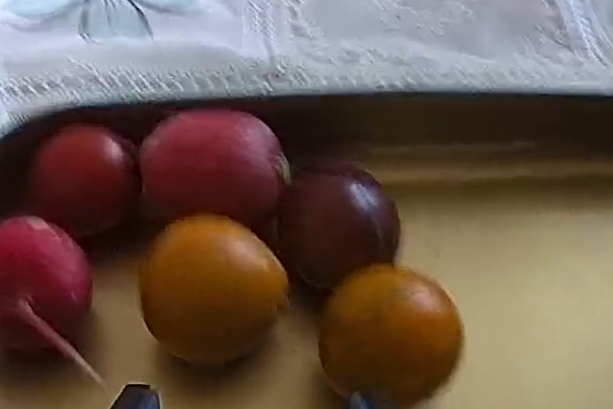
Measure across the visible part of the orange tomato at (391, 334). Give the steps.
Physical size ≈ 3.9 cm
Edges: (321, 318), (462, 351)
Size in the image = √((462 − 321)² + (351 − 318)²) = 145 px
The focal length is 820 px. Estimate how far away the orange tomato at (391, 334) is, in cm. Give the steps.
Depth = focal length × physical size / size in the image = 820 × 3.9 / 145 = 22.1 cm
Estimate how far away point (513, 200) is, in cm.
26.6
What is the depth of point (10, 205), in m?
0.245
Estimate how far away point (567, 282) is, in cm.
25.0
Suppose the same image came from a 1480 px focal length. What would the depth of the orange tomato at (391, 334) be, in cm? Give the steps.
Depth = focal length × physical size / size in the image = 1480 × 3.9 / 145 = 39.8 cm
